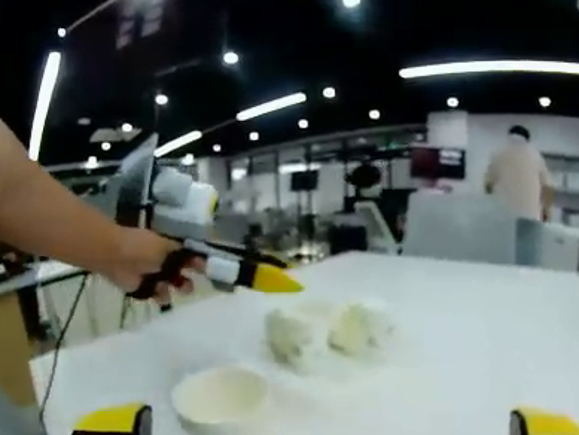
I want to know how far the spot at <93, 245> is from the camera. 296 mm
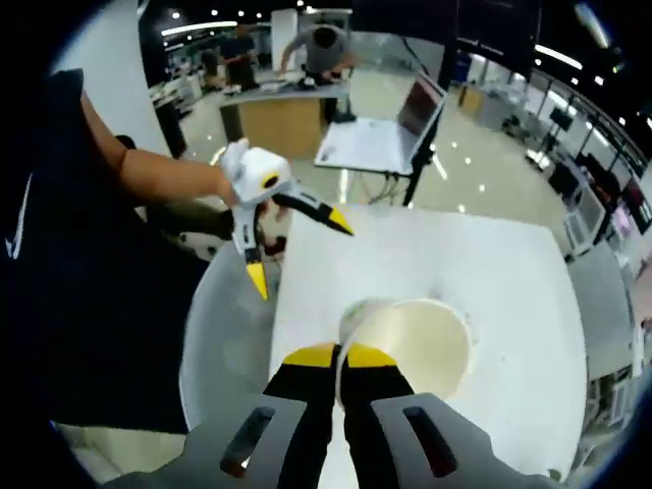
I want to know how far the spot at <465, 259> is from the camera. 569 mm
